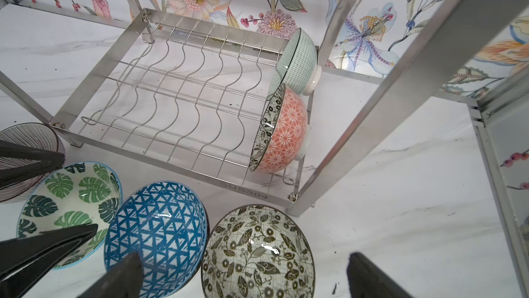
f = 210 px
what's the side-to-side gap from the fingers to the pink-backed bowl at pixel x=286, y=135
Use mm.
right by 50 millimetres
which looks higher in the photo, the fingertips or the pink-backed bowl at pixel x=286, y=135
the pink-backed bowl at pixel x=286, y=135
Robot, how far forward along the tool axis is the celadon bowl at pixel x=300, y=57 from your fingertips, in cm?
24.6 centimetres
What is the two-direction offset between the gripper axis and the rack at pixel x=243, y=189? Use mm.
right by 4 millimetres / down by 84 millimetres
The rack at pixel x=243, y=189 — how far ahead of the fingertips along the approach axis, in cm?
15.6 centimetres
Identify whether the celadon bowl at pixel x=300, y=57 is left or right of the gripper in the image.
right
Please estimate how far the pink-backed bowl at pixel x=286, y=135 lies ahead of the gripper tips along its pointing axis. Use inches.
5.8 inches
